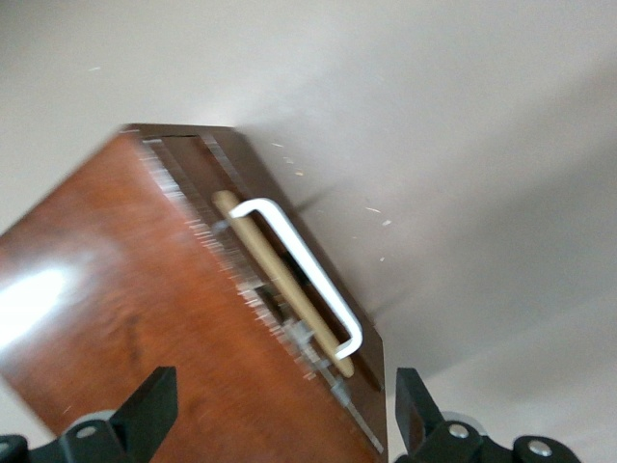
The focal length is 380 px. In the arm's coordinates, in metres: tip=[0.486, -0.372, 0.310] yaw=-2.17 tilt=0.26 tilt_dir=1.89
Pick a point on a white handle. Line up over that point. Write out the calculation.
White handle: pixel (264, 206)
Going straight down, the gripper lands at: (343, 211)
Gap right in the image: about -0.055 m
Gap up in the image: about 0.039 m
Image right, in the arm's axes = (cos(yaw), sin(yaw)) = (cos(-2.17), sin(-2.17)) = (-0.564, -0.826)
Image up, in the arm's axes = (-sin(yaw), cos(yaw)) = (0.826, -0.564)
Move = gap right * image right + gap up * image up = -0.055 * (-0.564, -0.826) + 0.039 * (0.826, -0.564) = (0.063, 0.023) m
Target = tip + move = (0.486, -0.372) + (0.063, 0.023) = (0.549, -0.349) m
Length of the move = sqrt(0.063^2 + 0.023^2) = 0.067 m
Lined up to begin with (within 0.02 m)? 0.067 >= 0.02, so no
